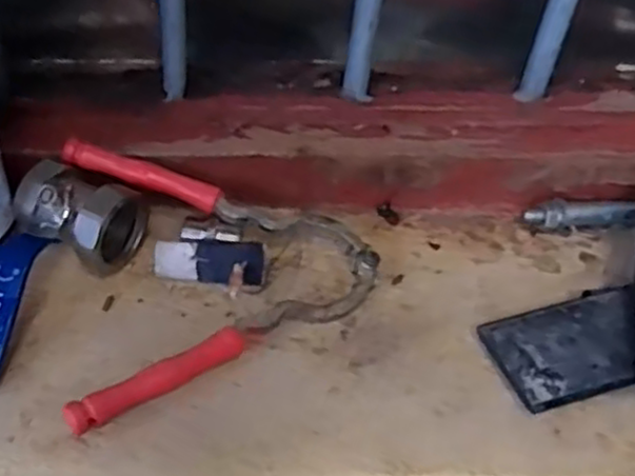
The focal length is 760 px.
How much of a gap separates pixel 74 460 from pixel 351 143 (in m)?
0.224

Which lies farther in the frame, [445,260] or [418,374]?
[445,260]

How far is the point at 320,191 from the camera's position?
1.428 feet

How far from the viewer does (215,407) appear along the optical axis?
0.343 meters

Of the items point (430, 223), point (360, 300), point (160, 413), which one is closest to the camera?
point (160, 413)

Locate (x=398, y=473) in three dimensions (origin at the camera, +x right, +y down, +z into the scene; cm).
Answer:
(3.5, 10.2, 33.2)

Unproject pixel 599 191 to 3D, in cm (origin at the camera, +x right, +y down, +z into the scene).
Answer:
(16.1, -2.7, 45.8)

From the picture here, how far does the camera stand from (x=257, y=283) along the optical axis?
1.299 feet

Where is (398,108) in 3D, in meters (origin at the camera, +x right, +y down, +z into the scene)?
(0.046, -0.075, 0.448)

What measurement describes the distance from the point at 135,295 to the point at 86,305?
1.00 inches

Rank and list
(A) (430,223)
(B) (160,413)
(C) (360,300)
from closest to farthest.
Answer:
(B) (160,413), (C) (360,300), (A) (430,223)

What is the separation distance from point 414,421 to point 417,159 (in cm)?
15.2

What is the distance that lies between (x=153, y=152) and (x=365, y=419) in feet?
0.619

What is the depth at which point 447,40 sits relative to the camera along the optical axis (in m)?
0.560

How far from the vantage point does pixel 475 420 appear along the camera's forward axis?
355 millimetres

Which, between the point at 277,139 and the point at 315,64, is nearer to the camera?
the point at 277,139

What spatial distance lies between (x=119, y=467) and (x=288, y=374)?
0.293ft

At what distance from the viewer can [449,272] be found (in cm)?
41.9

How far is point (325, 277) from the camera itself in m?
0.407

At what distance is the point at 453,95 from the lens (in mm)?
455

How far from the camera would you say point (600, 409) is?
0.366 m

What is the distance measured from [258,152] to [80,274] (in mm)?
118

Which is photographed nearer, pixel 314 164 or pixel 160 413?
pixel 160 413
